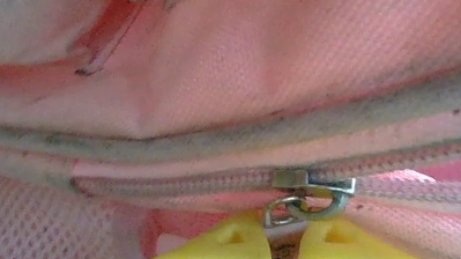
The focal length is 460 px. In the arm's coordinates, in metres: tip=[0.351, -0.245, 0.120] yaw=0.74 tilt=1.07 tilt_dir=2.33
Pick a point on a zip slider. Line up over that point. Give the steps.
Zip slider: at (296, 182)
Where the gripper would land: (276, 241)
Offset right in the image ≈ 0.004 m
Offset up in the image ≈ 0.007 m
Image right, in the arm's axes = (cos(yaw), sin(yaw)) = (cos(0.74), sin(0.74)) = (0.738, 0.674)
Image up, in the arm's axes = (-sin(yaw), cos(yaw)) = (-0.674, 0.738)
Move = offset right * image right + offset up * image up = 0.004 * (0.738, 0.674) + 0.007 * (-0.674, 0.738) = (-0.002, 0.008) m
Target = tip + move = (0.351, -0.245) + (-0.002, 0.008) = (0.349, -0.237) m
Length of the move = sqrt((-0.002)^2 + 0.008^2) = 0.008 m
Lined up before the move (within 0.02 m)? 0.008 < 0.02, so yes
